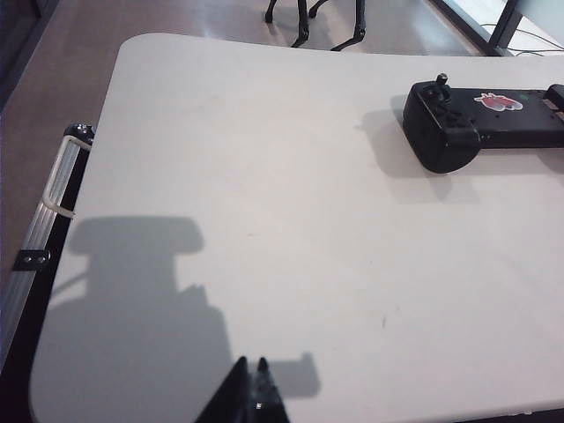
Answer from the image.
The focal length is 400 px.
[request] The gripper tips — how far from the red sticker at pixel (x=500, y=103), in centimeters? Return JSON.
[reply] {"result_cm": 42}
